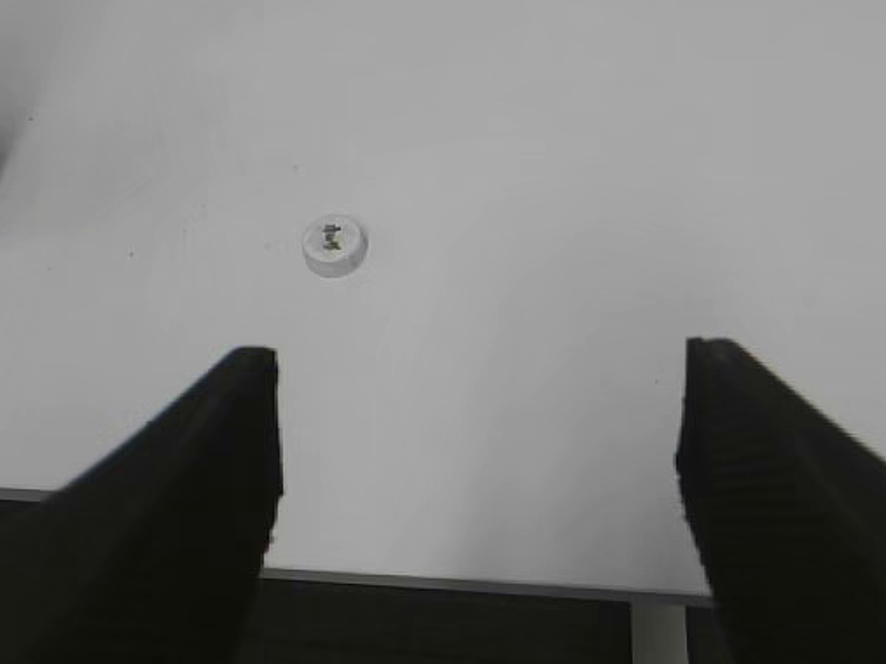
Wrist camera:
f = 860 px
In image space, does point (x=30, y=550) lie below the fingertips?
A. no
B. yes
B.
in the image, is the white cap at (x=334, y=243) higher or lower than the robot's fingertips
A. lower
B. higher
B.
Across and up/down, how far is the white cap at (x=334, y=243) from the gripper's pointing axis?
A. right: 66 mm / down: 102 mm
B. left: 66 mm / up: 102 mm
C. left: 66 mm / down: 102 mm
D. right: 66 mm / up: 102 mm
C.
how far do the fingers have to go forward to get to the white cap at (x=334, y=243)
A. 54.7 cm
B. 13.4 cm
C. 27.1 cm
C.
